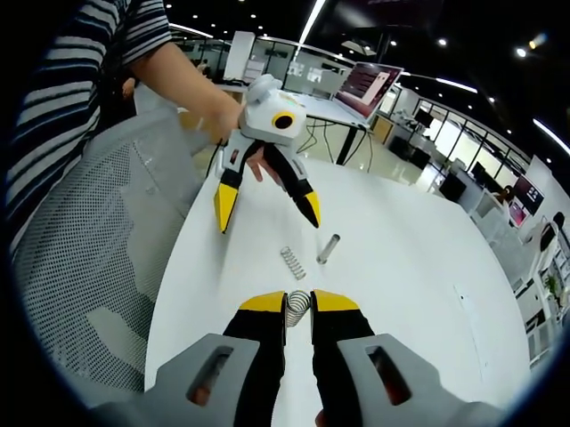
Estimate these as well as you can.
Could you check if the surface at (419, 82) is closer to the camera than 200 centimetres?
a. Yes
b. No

b.

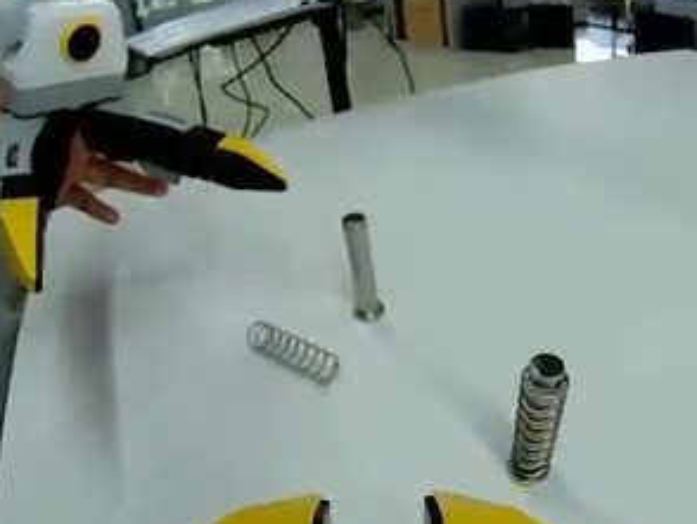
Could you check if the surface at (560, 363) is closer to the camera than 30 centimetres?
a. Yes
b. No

a.

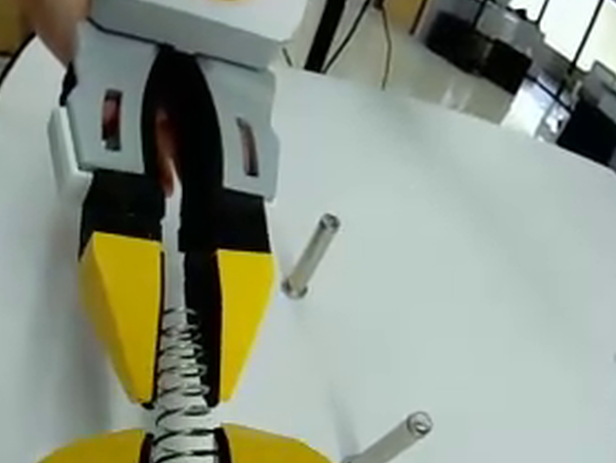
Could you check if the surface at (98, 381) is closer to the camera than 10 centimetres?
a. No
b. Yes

a.

